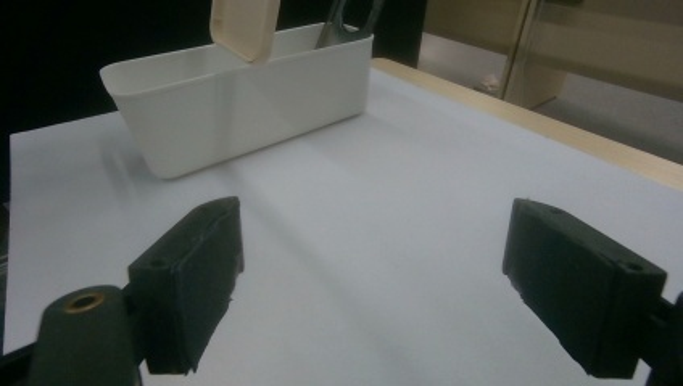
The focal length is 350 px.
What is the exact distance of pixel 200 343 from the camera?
0.236 ft

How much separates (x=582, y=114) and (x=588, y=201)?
6.504 ft

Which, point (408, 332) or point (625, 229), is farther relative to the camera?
point (625, 229)

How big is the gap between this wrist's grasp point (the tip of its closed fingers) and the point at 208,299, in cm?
5.5

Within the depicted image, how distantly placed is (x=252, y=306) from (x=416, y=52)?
144.6 cm

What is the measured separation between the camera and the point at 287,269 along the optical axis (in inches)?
10.01

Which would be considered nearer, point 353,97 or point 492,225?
point 492,225

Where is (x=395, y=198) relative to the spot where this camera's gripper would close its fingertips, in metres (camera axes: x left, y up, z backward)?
(-0.040, 0.001, -0.203)

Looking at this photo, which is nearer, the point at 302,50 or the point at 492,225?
the point at 492,225

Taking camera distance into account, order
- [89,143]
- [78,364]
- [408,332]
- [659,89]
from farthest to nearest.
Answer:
[659,89] → [89,143] → [408,332] → [78,364]

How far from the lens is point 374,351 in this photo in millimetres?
205

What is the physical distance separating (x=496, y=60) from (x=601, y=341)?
9.580ft

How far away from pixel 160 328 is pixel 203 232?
2.1 centimetres

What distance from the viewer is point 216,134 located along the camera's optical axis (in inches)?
13.44

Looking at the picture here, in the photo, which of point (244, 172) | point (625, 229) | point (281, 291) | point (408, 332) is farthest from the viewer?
point (244, 172)

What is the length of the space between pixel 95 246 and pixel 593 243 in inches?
12.67

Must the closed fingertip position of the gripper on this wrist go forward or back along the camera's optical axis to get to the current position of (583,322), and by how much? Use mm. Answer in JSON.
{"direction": "back", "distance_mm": 41}

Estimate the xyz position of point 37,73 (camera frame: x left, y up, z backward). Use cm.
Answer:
(63.1, 25.0, -72.4)

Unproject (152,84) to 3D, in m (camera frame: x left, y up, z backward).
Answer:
(0.202, 0.116, -0.373)

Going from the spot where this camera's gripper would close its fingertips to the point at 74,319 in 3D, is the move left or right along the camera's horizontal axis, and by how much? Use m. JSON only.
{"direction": "left", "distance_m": 0.052}

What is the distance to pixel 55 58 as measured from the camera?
0.728m

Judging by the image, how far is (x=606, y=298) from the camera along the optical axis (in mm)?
65

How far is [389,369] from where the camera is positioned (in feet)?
0.647

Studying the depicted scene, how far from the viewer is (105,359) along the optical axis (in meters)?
0.048

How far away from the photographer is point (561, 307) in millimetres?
77

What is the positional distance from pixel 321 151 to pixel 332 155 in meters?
0.014

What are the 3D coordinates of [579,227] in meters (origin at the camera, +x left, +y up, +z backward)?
(-0.054, -0.008, -0.078)
